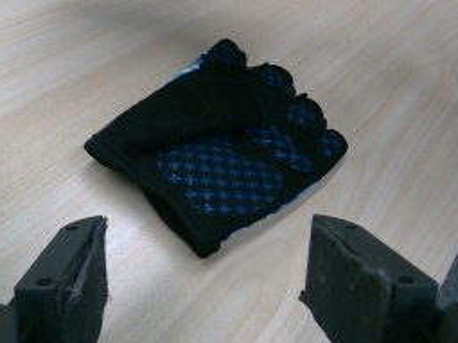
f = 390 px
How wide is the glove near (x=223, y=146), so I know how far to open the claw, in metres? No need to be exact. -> 0.07 m
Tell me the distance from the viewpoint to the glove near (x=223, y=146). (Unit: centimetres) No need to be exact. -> 17 cm
